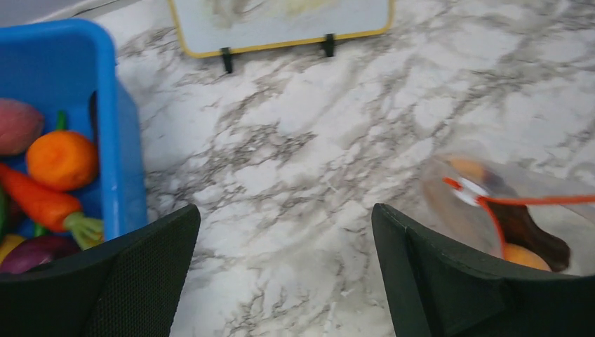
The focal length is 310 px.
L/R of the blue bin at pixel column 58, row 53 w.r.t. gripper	Left.
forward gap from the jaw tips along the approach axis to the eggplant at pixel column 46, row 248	6.4 centimetres.
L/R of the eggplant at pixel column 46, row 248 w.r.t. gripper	Left.
